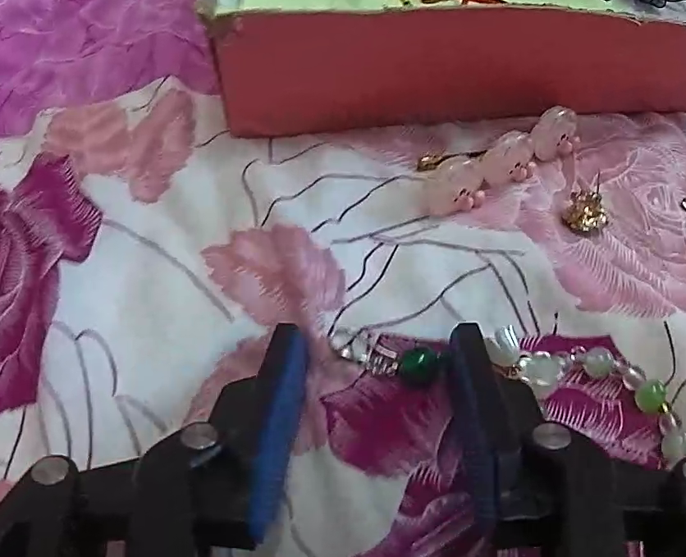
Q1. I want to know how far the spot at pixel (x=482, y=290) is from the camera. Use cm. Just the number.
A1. 12.8

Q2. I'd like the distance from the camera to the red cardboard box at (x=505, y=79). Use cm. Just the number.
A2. 14.3

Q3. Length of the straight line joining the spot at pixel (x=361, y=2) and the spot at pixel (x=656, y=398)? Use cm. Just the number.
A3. 19.1

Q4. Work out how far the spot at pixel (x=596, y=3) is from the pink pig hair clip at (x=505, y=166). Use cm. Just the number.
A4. 14.1

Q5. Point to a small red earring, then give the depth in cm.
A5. No small red earring in this image.

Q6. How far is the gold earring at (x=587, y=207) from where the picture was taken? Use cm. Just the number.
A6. 14.3

